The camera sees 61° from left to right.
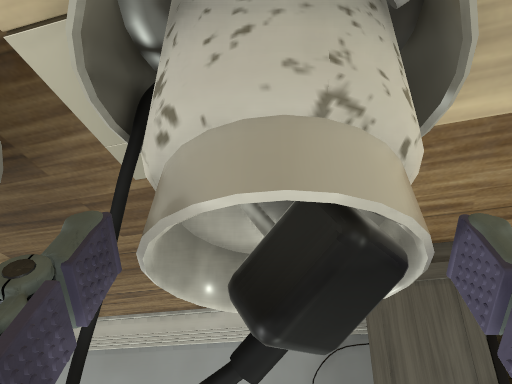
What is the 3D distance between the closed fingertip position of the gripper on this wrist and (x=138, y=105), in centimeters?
10.4

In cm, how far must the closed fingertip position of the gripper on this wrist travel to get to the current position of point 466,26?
9.4

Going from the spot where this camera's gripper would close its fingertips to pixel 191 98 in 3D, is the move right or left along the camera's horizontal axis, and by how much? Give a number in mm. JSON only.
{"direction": "left", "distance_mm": 26}

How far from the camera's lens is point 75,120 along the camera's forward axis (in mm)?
948

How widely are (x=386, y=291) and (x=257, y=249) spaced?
1.46 inches

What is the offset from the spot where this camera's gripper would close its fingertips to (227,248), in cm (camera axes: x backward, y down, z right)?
(-2.7, 0.6, -1.9)

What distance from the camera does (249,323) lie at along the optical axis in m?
0.11

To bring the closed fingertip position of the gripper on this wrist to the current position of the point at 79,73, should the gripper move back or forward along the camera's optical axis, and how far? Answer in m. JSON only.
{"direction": "forward", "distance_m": 0.024}

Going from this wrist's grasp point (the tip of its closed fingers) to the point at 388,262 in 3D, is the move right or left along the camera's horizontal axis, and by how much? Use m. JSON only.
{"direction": "right", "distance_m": 0.025}

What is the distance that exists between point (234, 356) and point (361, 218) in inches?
2.09

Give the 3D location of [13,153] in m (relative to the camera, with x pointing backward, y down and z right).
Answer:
(-1.052, -0.094, -0.589)

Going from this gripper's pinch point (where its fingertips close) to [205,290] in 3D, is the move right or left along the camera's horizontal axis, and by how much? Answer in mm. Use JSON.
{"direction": "left", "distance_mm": 26}

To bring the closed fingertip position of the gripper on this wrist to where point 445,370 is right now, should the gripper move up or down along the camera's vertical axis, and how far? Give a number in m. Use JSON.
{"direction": "down", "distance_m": 0.478}

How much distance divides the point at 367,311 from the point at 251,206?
43 mm

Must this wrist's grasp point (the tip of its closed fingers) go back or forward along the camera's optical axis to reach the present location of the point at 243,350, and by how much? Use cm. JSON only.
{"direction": "back", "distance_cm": 2.1}

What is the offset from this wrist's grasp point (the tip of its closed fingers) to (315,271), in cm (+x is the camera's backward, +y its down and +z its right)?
(4.0, 0.2, 0.5)

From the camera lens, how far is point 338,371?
172.0cm

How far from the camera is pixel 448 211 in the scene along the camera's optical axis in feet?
4.07

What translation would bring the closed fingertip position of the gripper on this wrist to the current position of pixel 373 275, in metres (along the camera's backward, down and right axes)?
(0.031, 0.005, 0.021)

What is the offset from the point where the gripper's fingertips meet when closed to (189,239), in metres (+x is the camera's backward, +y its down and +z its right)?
(-0.015, 0.001, -0.032)
